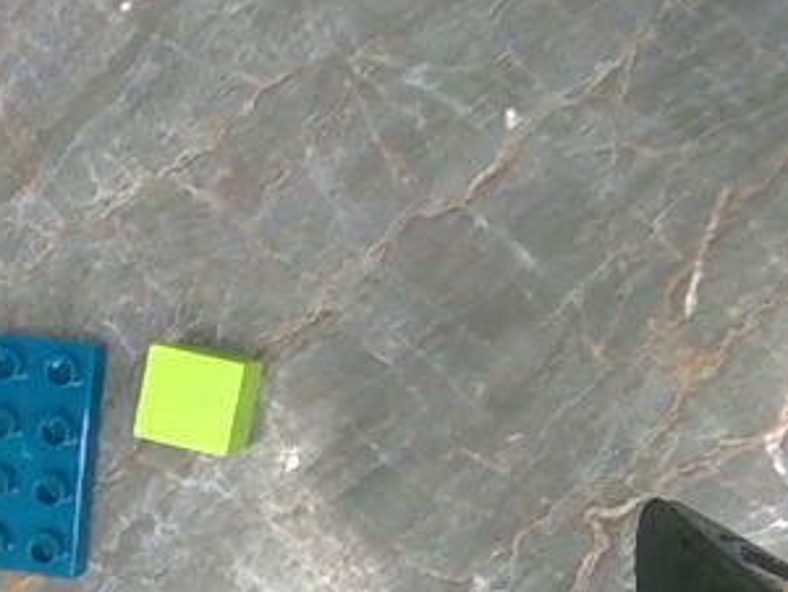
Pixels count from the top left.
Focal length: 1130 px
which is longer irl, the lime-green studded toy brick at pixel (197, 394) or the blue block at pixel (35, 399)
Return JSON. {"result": "blue block"}
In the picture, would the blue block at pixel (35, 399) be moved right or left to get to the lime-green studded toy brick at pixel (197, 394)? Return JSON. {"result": "right"}
